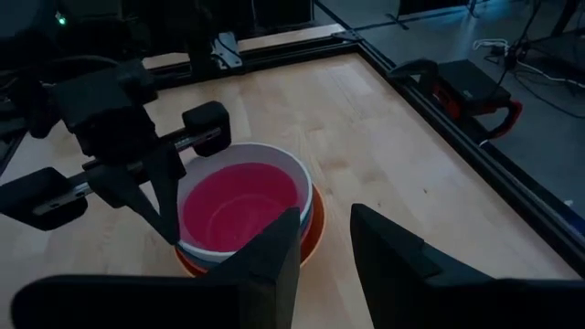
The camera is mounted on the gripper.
If the gripper moves 8.8 inches straight forward, do its fingertips overshoot the position level with the orange bowl at (312, 238)?
(1) No
(2) Yes
2
Advancing 6.9 inches: do the gripper fingertips pass the white bowl at (244, 152)?
(1) No
(2) Yes
1
Does the gripper lie to the right of the white bowl at (244, 152) in the frame?
(1) No
(2) Yes
2
Toward the white bowl at (244, 152), does the orange bowl at (312, 238) need to move up or down in the image?
(1) down
(2) up
2
